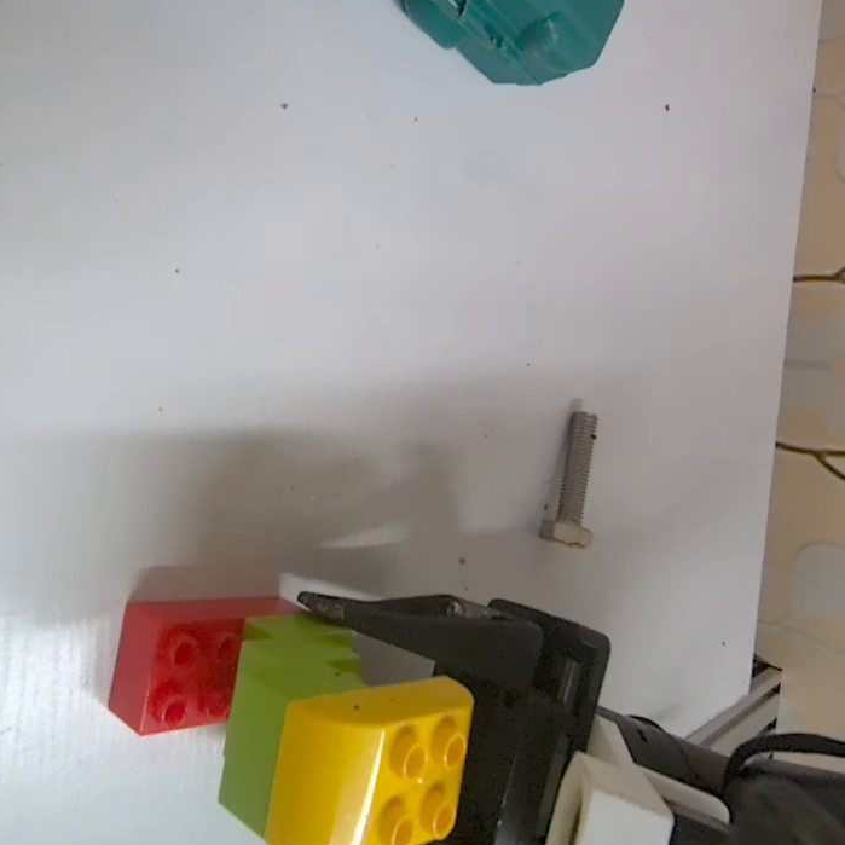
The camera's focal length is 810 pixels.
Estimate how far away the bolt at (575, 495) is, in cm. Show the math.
Actual size ~ 6.2 cm
Edge pixels: (564, 544), (595, 417)
Apparent size = sqrt((595 - 564)**2 + (544 - 417)**2) = 131 px
Depth = focal length * actual size / apparent size = 810 * 6.2 / 131 = 38.3 cm
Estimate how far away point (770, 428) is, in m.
0.629
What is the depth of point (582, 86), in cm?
39.7
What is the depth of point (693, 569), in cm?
54.6
